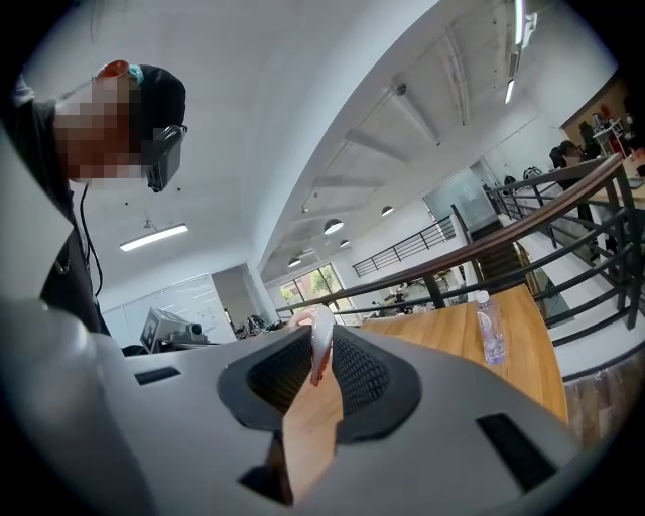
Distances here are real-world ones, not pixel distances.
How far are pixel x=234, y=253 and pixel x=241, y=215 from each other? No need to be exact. 0.9 m
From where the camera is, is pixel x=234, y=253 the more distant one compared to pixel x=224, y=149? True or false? True
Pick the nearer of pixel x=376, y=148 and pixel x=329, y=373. Pixel x=329, y=373
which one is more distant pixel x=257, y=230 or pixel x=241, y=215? Pixel x=241, y=215
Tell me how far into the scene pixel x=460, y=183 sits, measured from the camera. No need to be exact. 3.9 m
